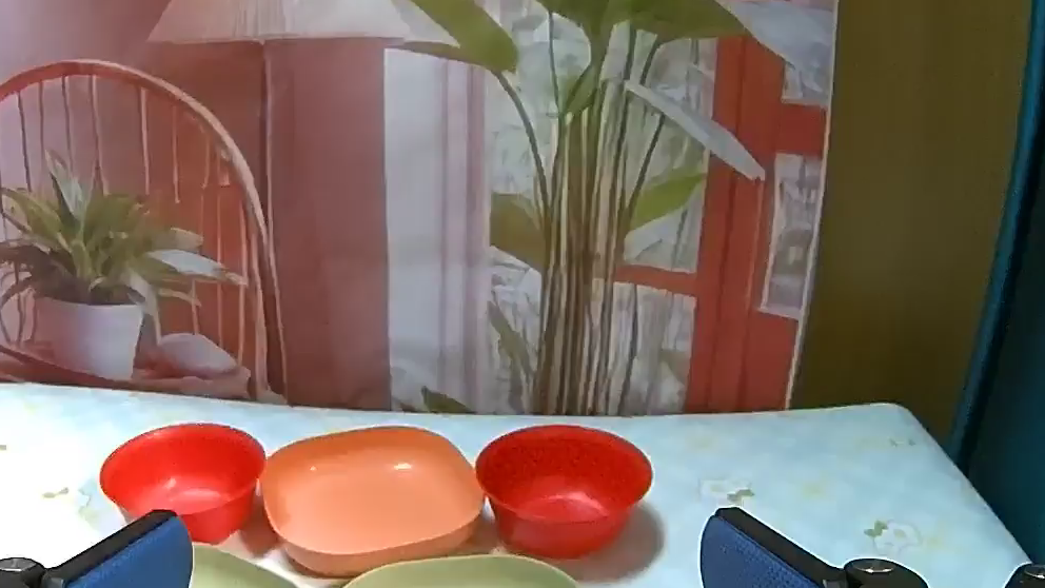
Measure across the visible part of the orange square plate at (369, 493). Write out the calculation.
True size: about 15.1 cm
Opposite edges: (268, 522), (475, 473)
Apparent size = sqrt((475 - 268)^2 + (522 - 473)^2) = 213 px
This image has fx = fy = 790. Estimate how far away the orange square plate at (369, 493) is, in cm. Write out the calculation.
Depth = focal length * true size / apparent size = 790 * 15.1 / 213 = 56.0 cm
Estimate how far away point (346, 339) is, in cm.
78.2
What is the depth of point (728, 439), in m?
0.652
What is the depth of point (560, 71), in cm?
65.0
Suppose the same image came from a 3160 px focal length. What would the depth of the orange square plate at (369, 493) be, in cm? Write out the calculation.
Depth = focal length * true size / apparent size = 3160 * 15.1 / 213 = 224.0 cm
